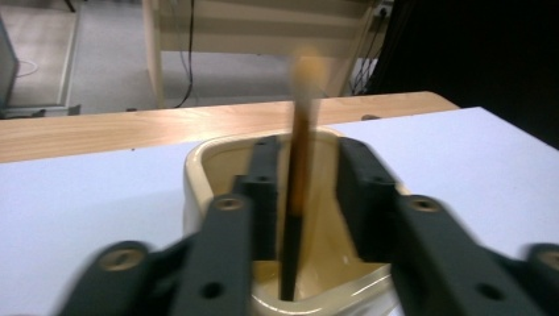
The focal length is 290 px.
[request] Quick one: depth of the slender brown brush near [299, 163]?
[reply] Roughly 0.095 meters.
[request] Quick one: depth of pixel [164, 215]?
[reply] Roughly 0.223 meters.
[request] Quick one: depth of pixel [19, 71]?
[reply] Roughly 1.635 meters.
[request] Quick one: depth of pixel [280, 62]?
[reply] Roughly 2.444 meters.
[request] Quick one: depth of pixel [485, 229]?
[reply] Roughly 0.280 meters.
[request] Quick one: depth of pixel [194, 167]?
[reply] Roughly 0.109 meters.
